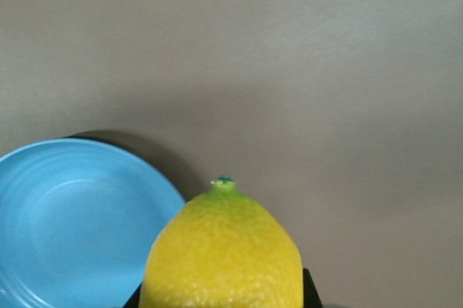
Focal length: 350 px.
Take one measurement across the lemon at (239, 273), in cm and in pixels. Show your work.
Real span ≈ 5.3 cm
Edges: (145, 273), (302, 273)
Span in pixels = 302 - 145 = 157 px
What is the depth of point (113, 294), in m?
0.311
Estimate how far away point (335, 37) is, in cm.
27.2
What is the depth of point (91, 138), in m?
0.288
